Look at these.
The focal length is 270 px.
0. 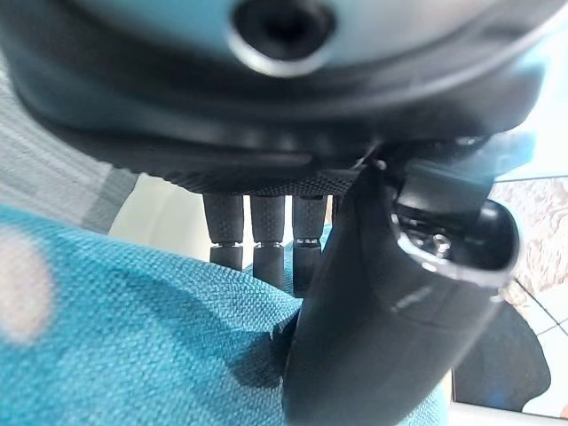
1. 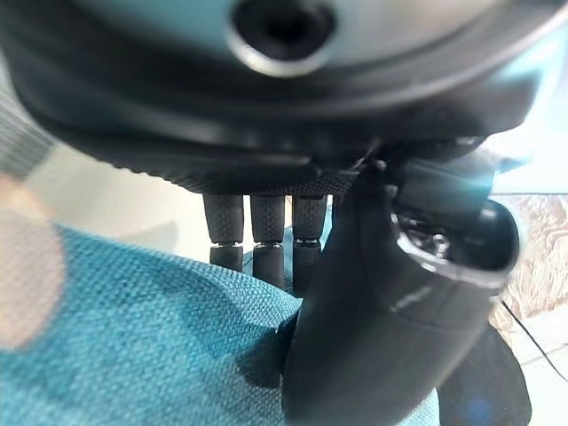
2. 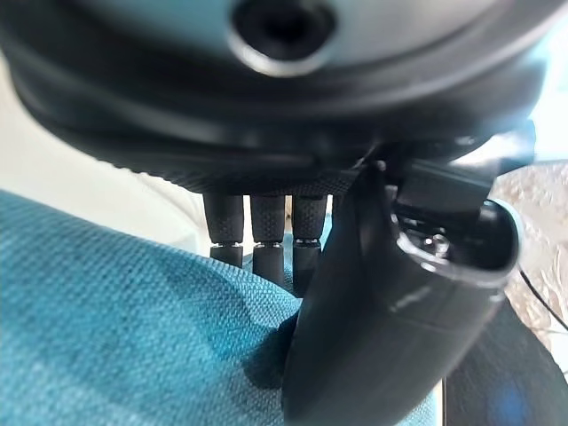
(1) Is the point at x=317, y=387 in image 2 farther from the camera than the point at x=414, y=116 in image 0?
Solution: Yep
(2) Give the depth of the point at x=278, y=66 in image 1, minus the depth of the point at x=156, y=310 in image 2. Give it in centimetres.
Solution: -2.5 cm
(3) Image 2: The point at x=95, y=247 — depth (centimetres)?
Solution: 6.8 cm
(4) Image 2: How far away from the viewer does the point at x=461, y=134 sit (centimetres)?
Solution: 5.5 cm
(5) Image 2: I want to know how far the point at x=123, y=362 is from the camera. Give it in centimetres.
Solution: 6.8 cm
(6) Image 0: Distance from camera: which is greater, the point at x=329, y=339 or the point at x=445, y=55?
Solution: The point at x=329, y=339
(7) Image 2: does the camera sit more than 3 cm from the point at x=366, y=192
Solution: Yep
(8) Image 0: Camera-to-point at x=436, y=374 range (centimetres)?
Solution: 6.7 cm
